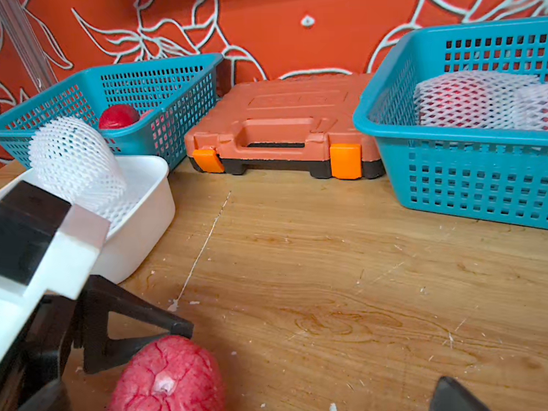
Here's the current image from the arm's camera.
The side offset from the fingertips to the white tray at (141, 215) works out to 0.121 m to the left.
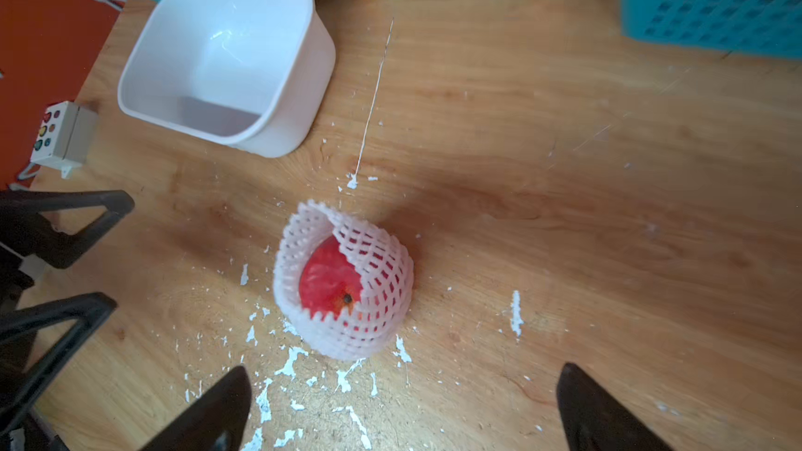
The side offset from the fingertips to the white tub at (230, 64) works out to 0.228 m to the left.
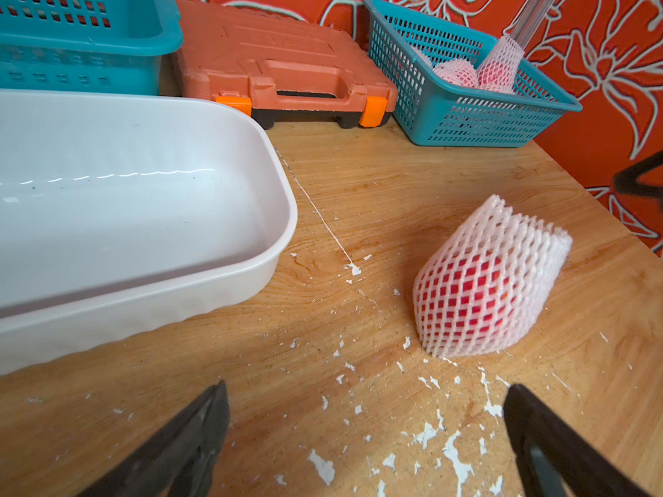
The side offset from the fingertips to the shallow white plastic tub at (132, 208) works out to 0.190 m to the left.
